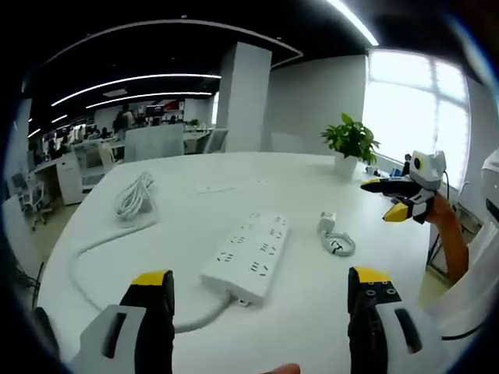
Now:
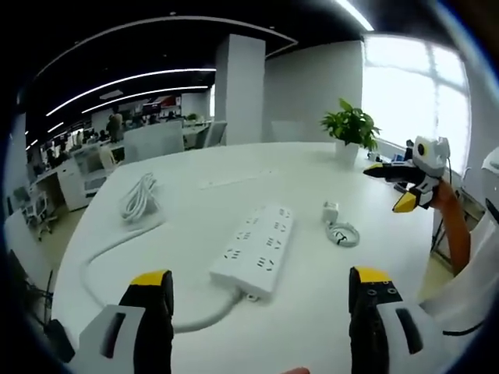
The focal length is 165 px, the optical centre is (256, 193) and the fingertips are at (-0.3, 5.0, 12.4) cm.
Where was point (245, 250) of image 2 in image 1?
[238, 254]
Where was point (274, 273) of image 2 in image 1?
[267, 279]
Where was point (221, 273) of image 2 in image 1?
[213, 275]
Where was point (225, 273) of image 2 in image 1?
[217, 276]
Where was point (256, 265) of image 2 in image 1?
[250, 269]
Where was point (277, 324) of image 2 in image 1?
[269, 330]
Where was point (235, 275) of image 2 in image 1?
[228, 278]
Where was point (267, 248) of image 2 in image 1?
[262, 253]
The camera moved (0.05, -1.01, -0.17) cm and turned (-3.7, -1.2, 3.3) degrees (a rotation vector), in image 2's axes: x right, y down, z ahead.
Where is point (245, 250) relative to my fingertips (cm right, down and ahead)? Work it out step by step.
In image 1: (238, 254)
Lens distortion: small
Corrected for the turn = (238, 254) rotated by (3.7, 1.2, -3.3) degrees = (245, 243)
Shift in y = 243 - 250 = -7 px, too small to triangulate
Estimated depth ≈ 23.8 cm
Right of the camera ≈ -1.6 cm
Down from the camera ≈ 8.6 cm
Offset = (right, down, depth) - fingertips = (-1.6, 8.6, 23.8) - (-0.3, 5.0, 12.4) = (-1.3, 3.6, 11.4) cm
Between the fingers? no
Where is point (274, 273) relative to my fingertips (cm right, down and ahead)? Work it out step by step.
In image 1: (267, 279)
Lens distortion: small
Corrected for the turn = (267, 279) rotated by (3.7, 1.2, -3.3) degrees = (275, 265)
Shift in y = 265 - 273 = -8 px, too small to triangulate
Estimated depth ≈ 20.8 cm
Right of the camera ≈ 2.5 cm
Down from the camera ≈ 11.1 cm
Offset = (right, down, depth) - fingertips = (2.5, 11.1, 20.8) - (-0.3, 5.0, 12.4) = (2.8, 6.1, 8.4) cm
Between the fingers? no
